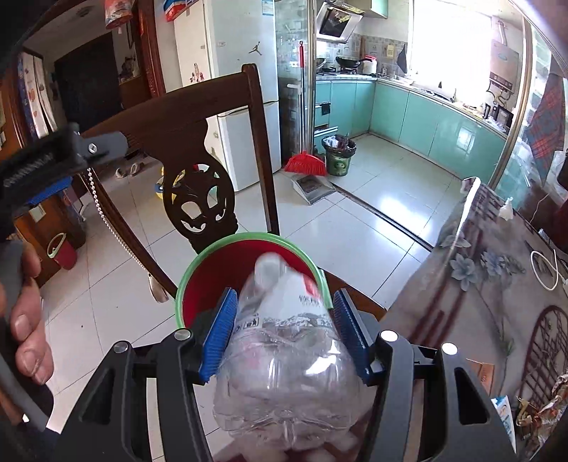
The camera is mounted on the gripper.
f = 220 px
Question: Estimate the distance from the camera to the spot at pixel 296,90.
Answer: 1.21 meters

Question: Which of the two, the spot at pixel 443,201 or the spot at pixel 355,265, is further from the camera?
Answer: the spot at pixel 443,201

Question: What's the depth to the spot at pixel 254,352?
Answer: 0.08 meters

Question: whether the spot at pixel 428,149 is farther from the viewer than the spot at pixel 181,260
Answer: yes

Question: Quick one: depth of the spot at pixel 325,151?
Answer: 1.70 meters

Question: How far off is the spot at pixel 181,260 from the spot at pixel 296,90?
Answer: 1.32 meters

Question: What's the length of the vector from the spot at pixel 325,151 to the spot at pixel 254,352?
Answer: 1.84 meters

